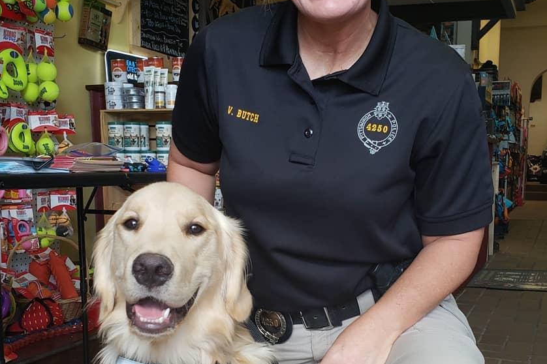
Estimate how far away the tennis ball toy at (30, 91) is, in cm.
373.2
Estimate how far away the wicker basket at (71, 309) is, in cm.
356.4
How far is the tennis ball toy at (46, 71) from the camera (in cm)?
382.4
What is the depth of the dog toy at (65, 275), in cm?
366.4
